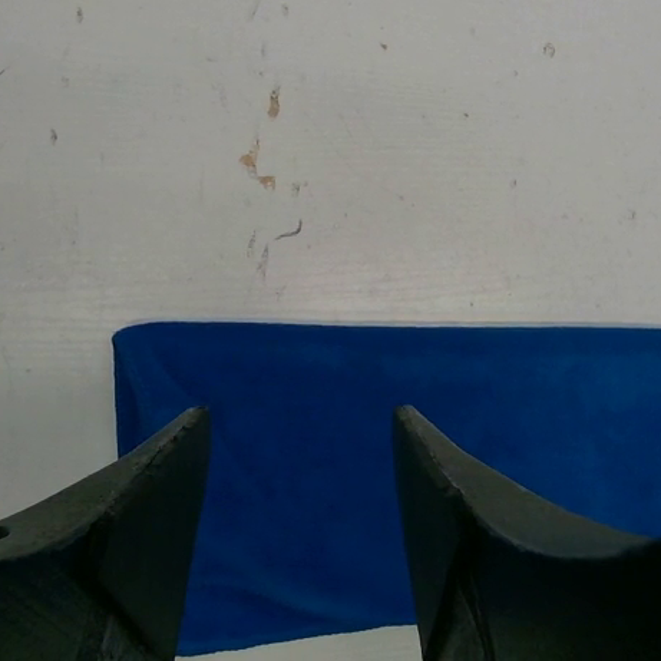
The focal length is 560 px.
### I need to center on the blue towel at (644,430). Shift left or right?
right

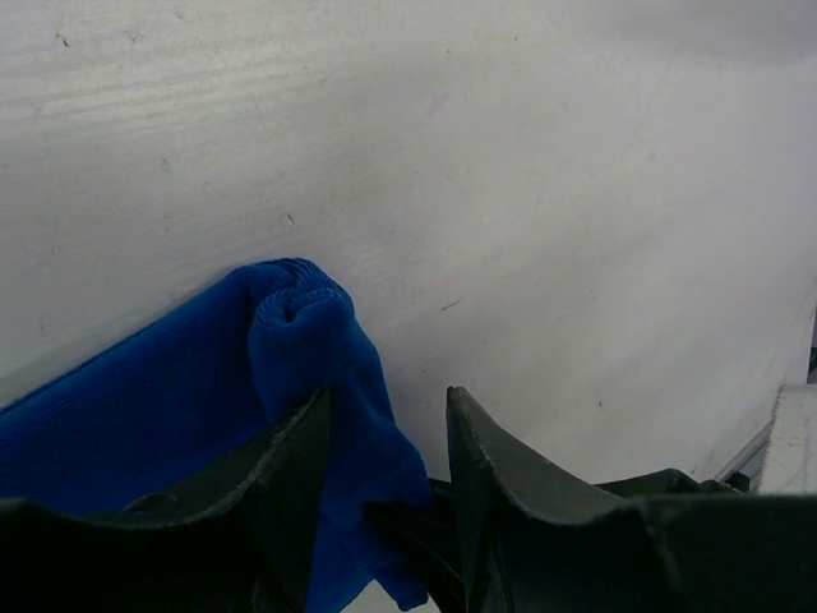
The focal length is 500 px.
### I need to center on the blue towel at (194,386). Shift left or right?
left

